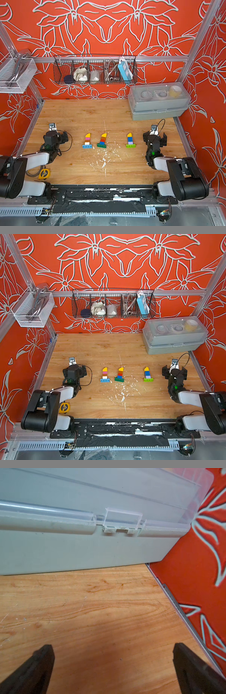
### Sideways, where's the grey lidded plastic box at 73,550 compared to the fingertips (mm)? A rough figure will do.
left 73

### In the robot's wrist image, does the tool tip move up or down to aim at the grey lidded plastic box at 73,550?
up

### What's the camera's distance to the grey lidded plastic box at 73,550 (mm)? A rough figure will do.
226

